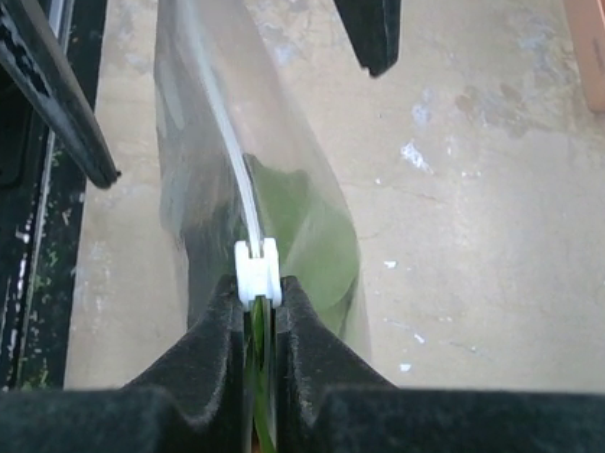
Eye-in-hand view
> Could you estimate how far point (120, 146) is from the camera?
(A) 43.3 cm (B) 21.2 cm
A
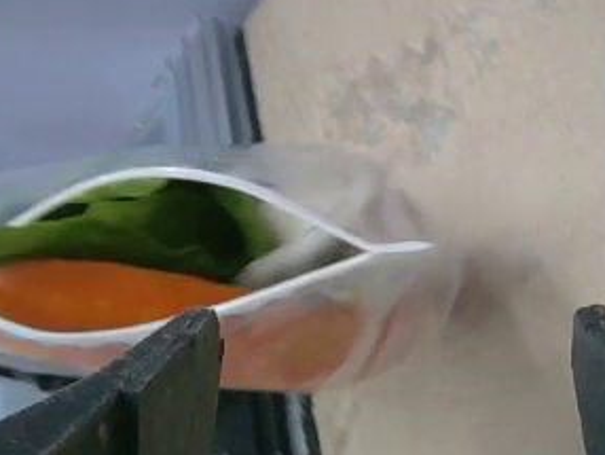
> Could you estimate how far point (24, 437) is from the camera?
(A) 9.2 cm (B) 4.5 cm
A
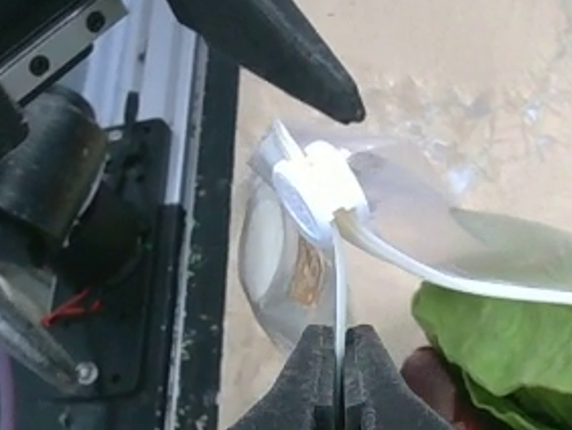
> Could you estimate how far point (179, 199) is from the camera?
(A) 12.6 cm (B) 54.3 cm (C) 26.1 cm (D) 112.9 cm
B
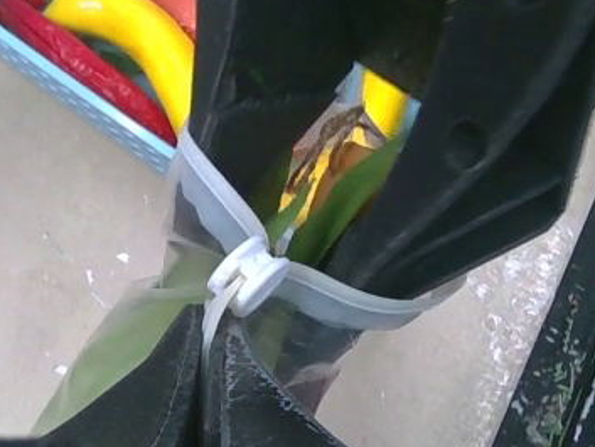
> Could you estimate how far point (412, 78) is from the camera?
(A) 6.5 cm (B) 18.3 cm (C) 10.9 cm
B
